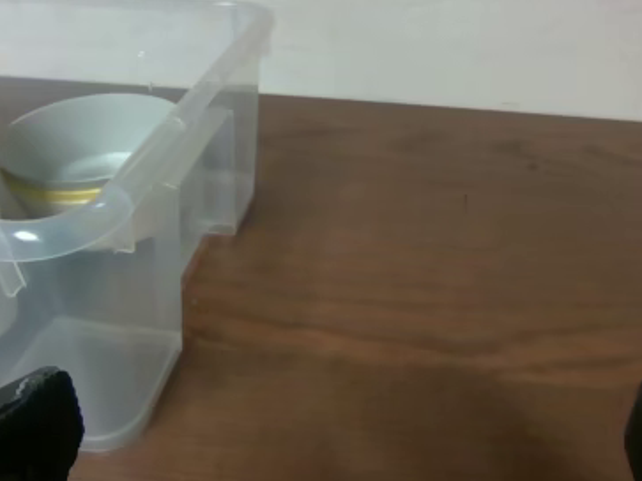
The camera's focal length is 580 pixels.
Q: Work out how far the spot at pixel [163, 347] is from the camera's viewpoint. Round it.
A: It's roughly 29 cm from the lens.
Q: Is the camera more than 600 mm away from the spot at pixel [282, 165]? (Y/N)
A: N.
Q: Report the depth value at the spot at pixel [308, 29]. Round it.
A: About 55 cm from the camera.
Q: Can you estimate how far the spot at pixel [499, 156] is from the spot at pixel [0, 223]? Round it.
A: approx 42 cm
